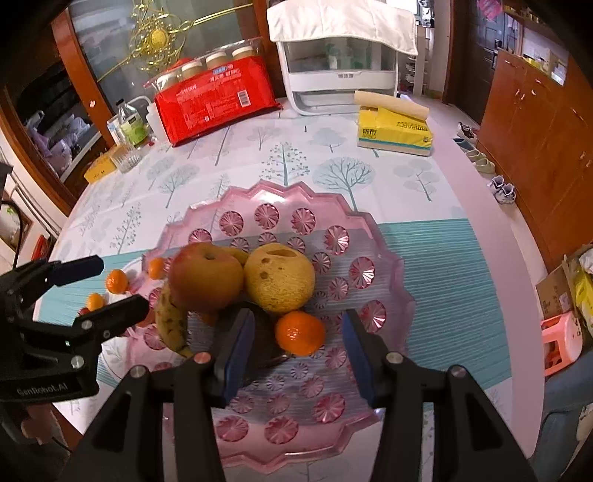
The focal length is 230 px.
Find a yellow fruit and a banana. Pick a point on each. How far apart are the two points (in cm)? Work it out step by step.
Yellow fruit: pixel (278, 275), depth ≈ 17.9 cm
Banana: pixel (171, 318), depth ≈ 19.0 cm
Difference across the image ≈ 11.7 cm
Depth difference = 19.0 − 17.9 = 1.1 cm
Distance = √(difference across the image² + depth difference²) = √(11.7² + 1.1²) = 11.8 cm
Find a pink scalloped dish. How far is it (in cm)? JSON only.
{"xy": [299, 410], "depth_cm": 15.5}
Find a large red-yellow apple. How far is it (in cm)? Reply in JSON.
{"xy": [204, 275], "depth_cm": 16.3}
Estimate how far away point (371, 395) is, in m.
0.061
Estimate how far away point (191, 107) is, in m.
0.413
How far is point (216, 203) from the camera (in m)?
0.245
